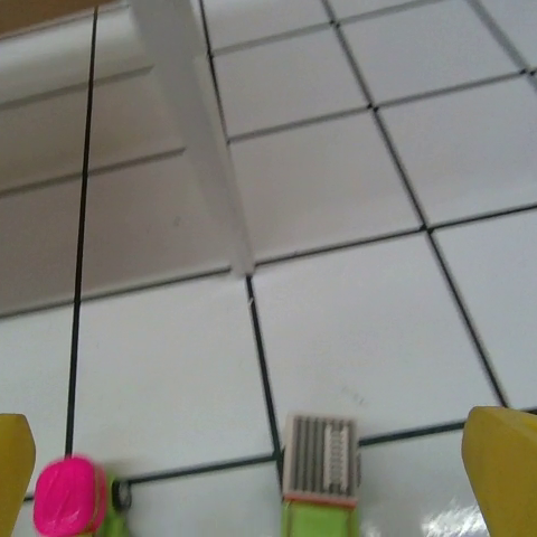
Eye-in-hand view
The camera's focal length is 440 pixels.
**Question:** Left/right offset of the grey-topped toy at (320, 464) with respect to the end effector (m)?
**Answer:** Best guess: 0.028 metres right.

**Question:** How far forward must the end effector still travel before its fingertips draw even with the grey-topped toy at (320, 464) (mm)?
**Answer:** About 42 millimetres, forward only.

